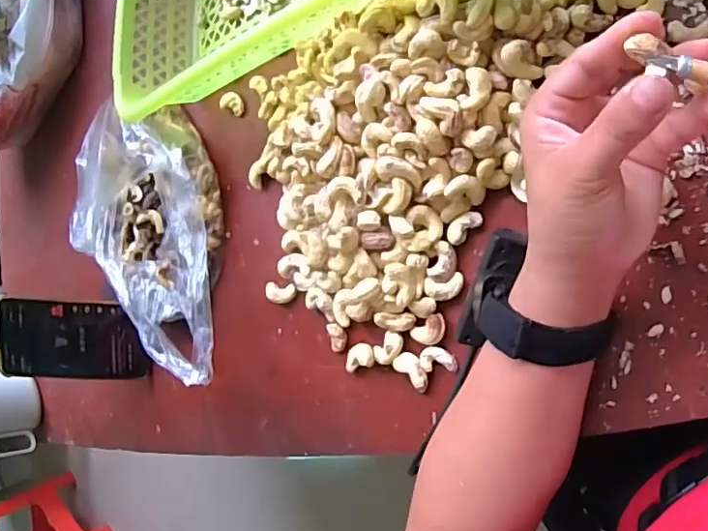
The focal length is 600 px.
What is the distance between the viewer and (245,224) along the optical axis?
1.631 feet

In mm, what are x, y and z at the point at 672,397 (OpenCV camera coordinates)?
(175, 79, 297)

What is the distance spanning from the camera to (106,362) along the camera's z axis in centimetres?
55.9

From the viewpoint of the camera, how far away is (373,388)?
0.42 meters

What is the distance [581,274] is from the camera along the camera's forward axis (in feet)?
0.82

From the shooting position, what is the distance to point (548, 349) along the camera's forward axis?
272 millimetres

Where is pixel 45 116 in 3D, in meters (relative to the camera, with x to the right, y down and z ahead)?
(-0.461, -0.190, 0.754)

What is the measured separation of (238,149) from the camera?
1.658 ft

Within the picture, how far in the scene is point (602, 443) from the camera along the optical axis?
1.268 feet

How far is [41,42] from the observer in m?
0.63

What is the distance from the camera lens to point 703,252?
0.28 m

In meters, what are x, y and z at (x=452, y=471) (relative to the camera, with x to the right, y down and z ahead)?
(0.049, 0.114, 0.314)
